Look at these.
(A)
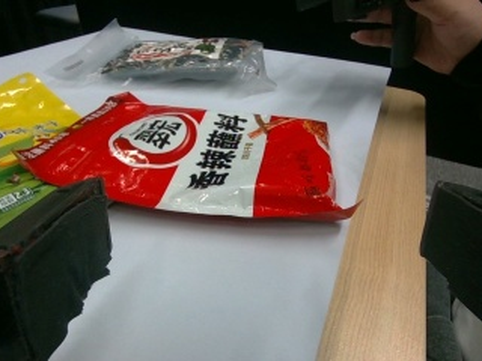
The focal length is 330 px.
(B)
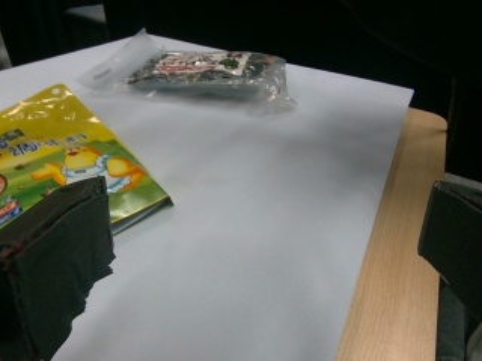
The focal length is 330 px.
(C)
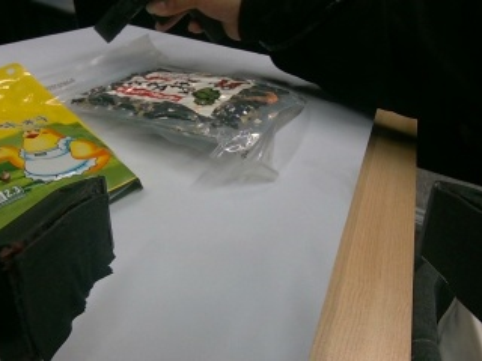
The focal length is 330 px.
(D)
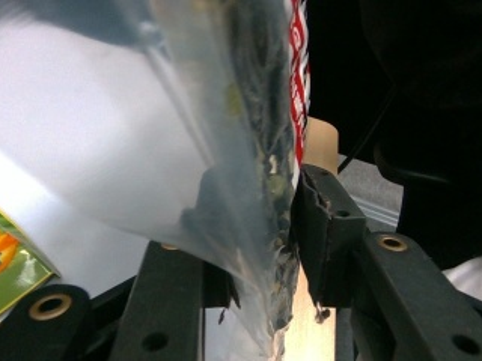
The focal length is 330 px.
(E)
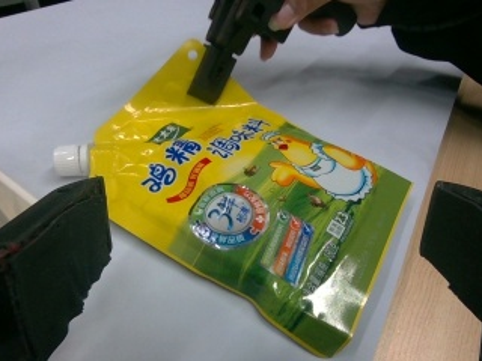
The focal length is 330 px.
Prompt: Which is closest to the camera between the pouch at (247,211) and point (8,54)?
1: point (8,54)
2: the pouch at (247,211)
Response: 2: the pouch at (247,211)

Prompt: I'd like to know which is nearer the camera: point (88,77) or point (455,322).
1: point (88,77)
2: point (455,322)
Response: 2: point (455,322)

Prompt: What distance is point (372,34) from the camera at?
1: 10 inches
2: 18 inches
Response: 2: 18 inches

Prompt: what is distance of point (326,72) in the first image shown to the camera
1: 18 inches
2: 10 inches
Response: 1: 18 inches

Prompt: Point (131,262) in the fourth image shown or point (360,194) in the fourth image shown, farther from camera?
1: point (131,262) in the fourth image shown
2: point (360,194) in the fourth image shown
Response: 2: point (360,194) in the fourth image shown

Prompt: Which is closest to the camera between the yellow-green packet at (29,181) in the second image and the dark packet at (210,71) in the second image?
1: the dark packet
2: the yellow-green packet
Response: 2: the yellow-green packet

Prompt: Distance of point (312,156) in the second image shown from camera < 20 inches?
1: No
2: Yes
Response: 2: Yes

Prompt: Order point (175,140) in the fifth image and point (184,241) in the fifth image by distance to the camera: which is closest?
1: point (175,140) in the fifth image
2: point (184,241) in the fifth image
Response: 2: point (184,241) in the fifth image

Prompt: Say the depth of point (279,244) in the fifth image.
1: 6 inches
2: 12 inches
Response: 1: 6 inches

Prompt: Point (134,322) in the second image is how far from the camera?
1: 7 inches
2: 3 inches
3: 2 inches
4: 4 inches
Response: 1: 7 inches

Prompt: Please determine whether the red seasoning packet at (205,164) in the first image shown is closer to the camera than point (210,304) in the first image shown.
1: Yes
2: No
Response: 2: No

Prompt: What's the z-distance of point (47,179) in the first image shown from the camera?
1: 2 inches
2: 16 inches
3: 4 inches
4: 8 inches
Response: 4: 8 inches

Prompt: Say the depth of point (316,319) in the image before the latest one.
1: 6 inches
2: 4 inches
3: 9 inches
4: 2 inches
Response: 3: 9 inches

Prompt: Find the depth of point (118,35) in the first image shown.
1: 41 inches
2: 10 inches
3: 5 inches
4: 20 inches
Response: 4: 20 inches

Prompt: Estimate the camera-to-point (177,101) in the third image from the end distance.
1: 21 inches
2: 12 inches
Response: 2: 12 inches

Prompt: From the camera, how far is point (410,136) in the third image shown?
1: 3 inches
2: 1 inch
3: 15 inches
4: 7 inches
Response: 3: 15 inches

